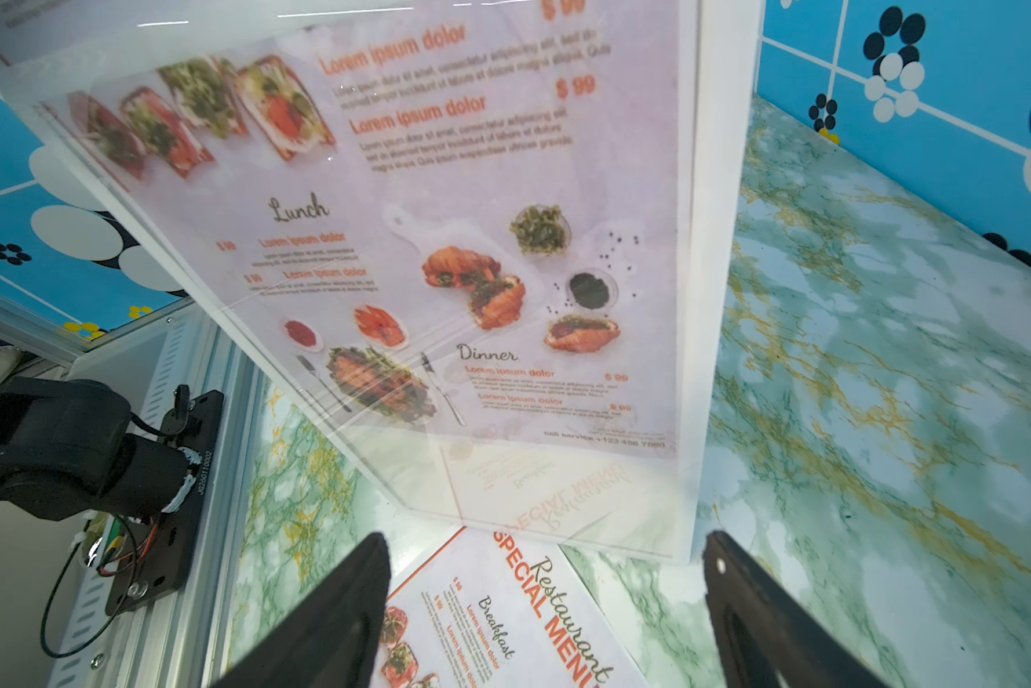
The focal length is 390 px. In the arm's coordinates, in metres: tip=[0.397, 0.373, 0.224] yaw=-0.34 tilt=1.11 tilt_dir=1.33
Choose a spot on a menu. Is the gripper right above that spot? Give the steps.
Menu: at (492, 616)
Spot straight below the gripper: (597, 609)
Gap right in the picture ≈ -0.074 m
Gap up in the picture ≈ -0.005 m
Picture right, in the arm's axes = (cos(yaw), sin(yaw)) = (cos(-0.34), sin(-0.34)) = (0.943, -0.333)
Picture up, in the arm's axes = (-sin(yaw), cos(yaw)) = (0.333, 0.943)
Move = gap right × picture right + gap up × picture up = -0.074 × (0.943, -0.333) + (-0.005) × (0.333, 0.943) = (-0.071, 0.020) m
New position = tip + move = (0.397, 0.373) + (-0.071, 0.020) = (0.326, 0.393) m
Distance to move = √((-0.071)² + 0.020²) = 0.074 m
Lined up (within 0.02 m)? 0.074 ≥ 0.02, so no
